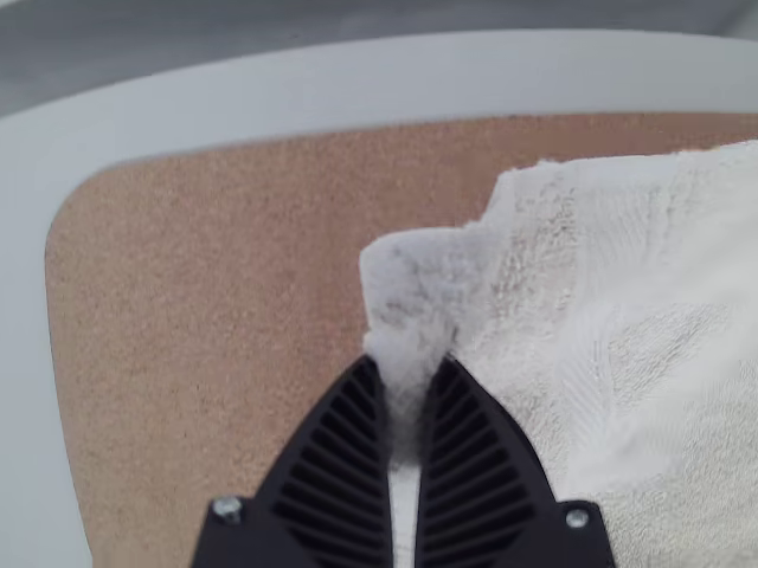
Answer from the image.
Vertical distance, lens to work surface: 262 millimeters
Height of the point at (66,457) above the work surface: 0 millimeters
